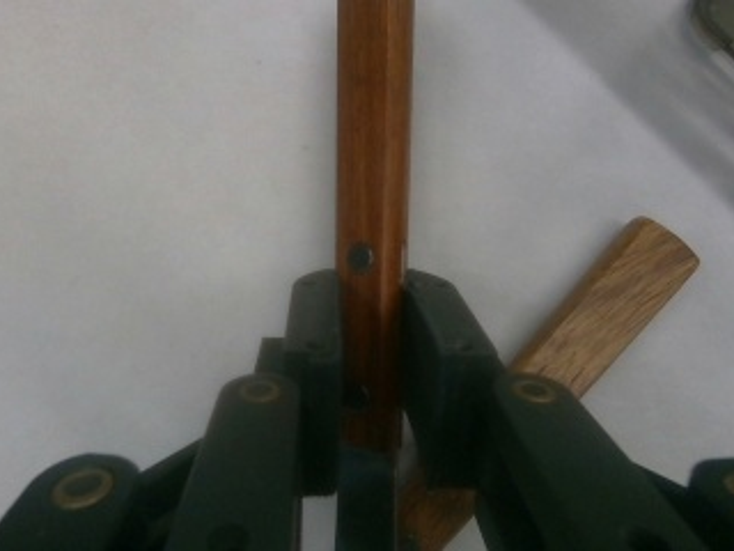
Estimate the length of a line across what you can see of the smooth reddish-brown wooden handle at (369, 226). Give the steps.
True size ≈ 1.1 cm
Opposite edges: (338, 226), (404, 226)
Size in the image = 404 − 338 = 66 px
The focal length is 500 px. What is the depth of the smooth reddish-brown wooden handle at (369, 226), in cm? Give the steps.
Distance from the camera = focal length × true size / size in the image = 500 × 1.1 / 66 = 8.3 cm
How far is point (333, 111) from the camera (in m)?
0.122
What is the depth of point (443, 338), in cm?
7.2
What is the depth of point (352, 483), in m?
0.083
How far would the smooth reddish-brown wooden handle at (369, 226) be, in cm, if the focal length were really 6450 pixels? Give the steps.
Distance from the camera = focal length × true size / size in the image = 6450 × 1.1 / 66 = 107.5 cm
